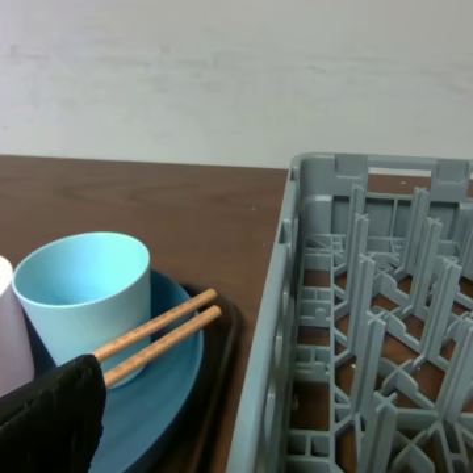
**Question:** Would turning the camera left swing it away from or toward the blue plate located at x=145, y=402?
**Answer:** toward

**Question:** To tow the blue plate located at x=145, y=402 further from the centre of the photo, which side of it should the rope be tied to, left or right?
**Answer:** left

